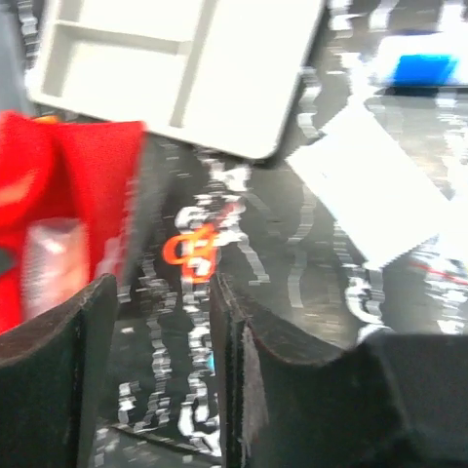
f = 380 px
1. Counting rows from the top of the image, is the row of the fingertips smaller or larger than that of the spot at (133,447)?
The row number is smaller for the fingertips.
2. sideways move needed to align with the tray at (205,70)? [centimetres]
For the tray at (205,70): 3.0 cm to the right.
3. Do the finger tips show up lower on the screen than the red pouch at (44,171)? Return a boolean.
True.
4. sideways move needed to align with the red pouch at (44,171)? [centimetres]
For the red pouch at (44,171): 6.8 cm to the left.
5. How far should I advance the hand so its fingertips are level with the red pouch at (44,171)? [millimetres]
Close to 83 mm.
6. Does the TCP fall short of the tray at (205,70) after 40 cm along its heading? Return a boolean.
false
